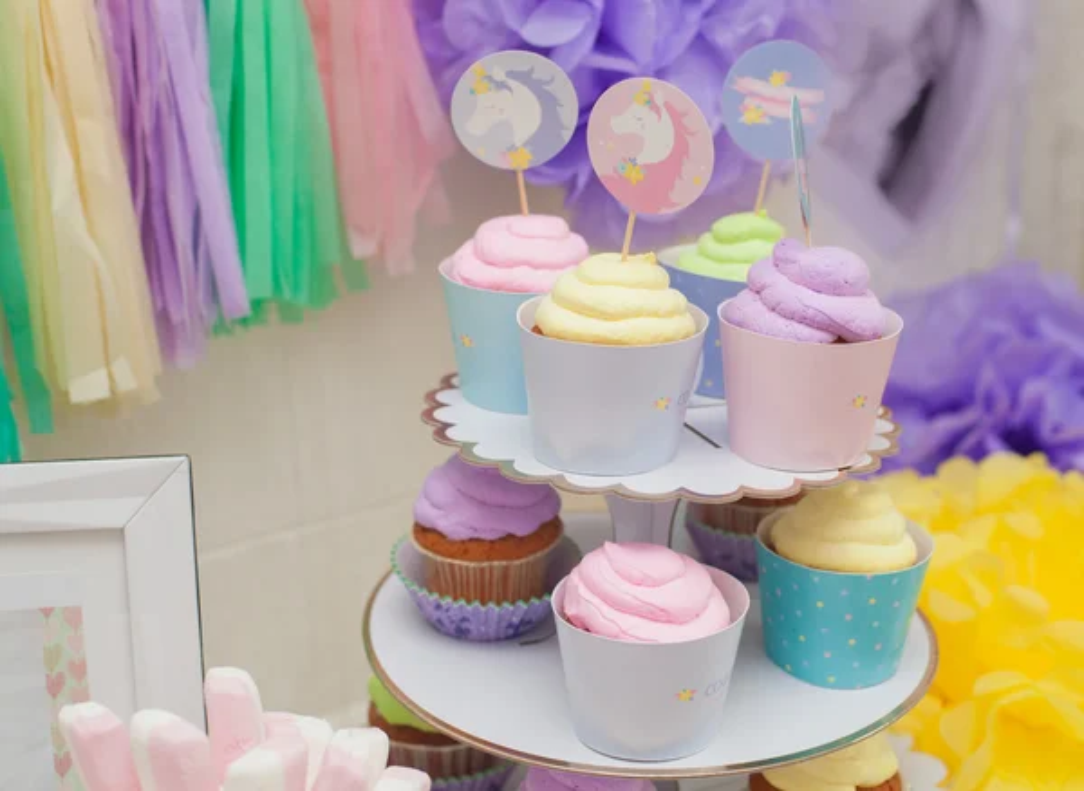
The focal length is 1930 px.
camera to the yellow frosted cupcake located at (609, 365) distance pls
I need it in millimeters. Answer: 766 millimetres
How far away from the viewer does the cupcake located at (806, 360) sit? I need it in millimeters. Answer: 770 millimetres
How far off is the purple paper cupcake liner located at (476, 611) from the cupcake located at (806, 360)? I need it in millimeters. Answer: 192 millimetres
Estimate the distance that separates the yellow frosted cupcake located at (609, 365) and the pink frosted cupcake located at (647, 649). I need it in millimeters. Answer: 113 millimetres
